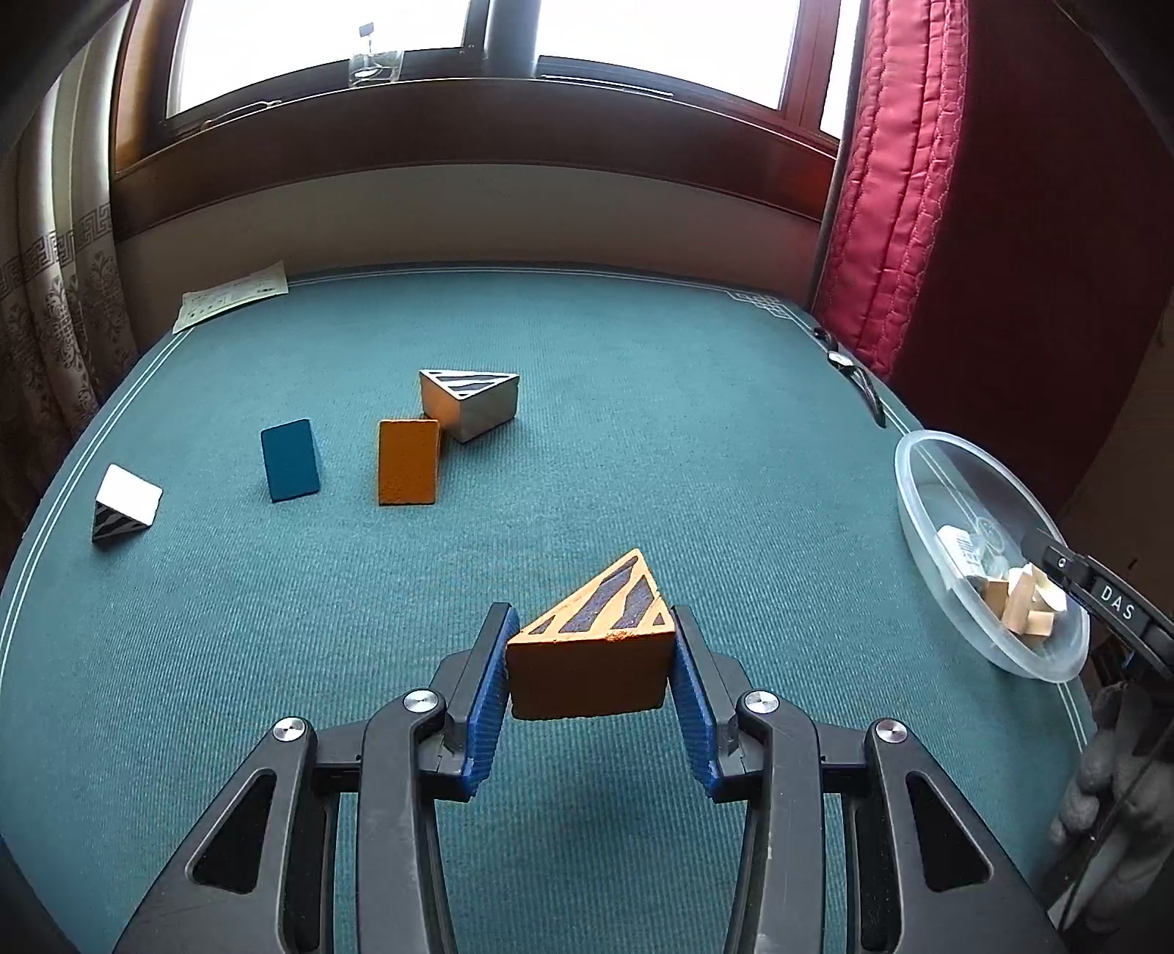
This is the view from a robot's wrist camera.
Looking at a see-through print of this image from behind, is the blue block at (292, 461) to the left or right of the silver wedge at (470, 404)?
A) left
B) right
B
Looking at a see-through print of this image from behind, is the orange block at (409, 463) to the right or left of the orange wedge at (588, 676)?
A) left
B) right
B
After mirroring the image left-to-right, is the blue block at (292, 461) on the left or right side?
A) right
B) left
A
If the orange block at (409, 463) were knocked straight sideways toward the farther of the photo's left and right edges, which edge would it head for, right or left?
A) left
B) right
B
